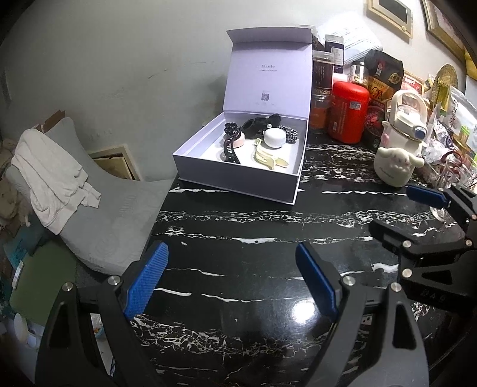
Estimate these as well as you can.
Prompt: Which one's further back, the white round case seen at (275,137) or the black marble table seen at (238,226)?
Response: The white round case.

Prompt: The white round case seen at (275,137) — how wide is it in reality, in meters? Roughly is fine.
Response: 0.05 meters.

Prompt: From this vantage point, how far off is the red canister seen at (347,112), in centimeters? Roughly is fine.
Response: 35 centimeters.

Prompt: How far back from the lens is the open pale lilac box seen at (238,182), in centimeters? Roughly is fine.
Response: 30 centimeters.

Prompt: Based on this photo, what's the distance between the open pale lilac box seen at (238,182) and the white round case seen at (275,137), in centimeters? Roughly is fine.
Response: 16 centimeters.

